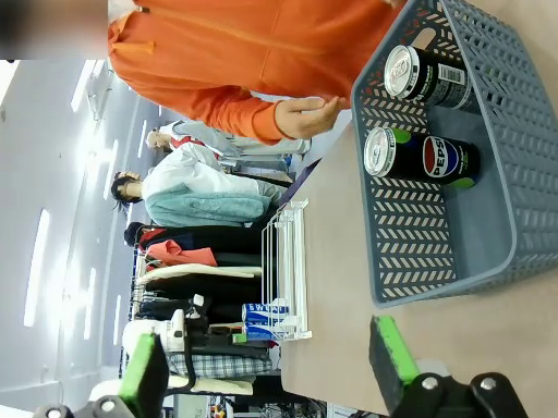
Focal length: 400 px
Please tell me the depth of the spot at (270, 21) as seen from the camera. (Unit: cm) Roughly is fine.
I'd say 56 cm.

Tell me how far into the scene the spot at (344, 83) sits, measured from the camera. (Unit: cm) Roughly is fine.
Looks like 67 cm.

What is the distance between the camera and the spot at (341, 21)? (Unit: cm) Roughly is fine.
56 cm, roughly.

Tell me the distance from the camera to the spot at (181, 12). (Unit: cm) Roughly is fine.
Looks like 55 cm.

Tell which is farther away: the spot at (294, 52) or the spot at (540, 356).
Looks like the spot at (294, 52).

